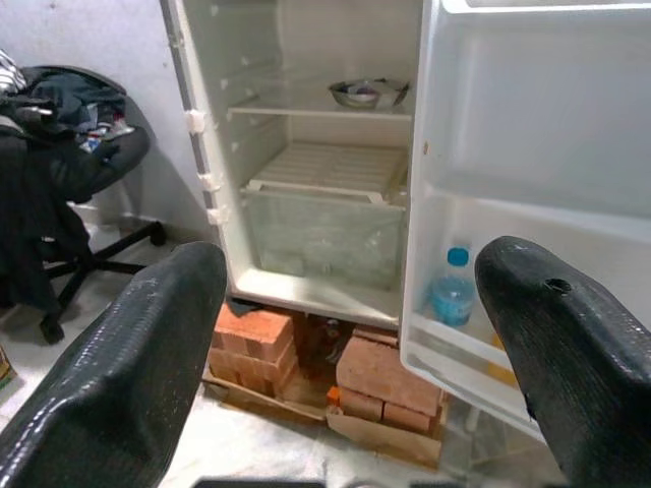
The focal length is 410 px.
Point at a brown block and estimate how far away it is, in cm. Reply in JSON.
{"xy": [371, 370], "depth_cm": 80.7}
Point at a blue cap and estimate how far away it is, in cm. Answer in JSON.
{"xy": [458, 254], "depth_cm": 58.0}
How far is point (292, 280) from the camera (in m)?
0.954
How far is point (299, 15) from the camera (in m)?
0.894
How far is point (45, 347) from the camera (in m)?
1.138
